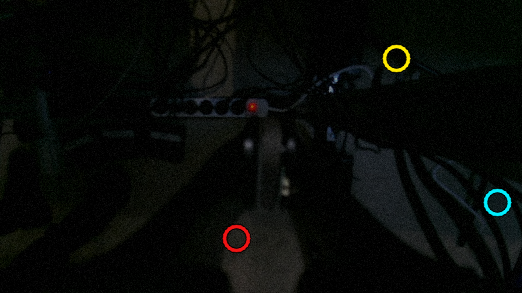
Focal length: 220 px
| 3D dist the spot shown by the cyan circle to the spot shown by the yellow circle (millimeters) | 511 |
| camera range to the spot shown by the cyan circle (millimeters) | 629 |
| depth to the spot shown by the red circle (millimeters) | 682 |
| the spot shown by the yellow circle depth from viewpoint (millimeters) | 595 |
